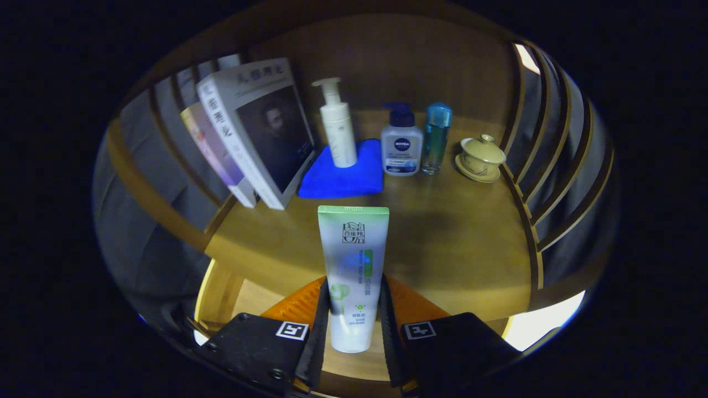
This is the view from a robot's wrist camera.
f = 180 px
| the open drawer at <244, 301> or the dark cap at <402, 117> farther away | the open drawer |
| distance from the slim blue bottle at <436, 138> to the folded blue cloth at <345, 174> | 16 centimeters |
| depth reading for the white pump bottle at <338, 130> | 25 centimeters |
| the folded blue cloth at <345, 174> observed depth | 29 centimeters |
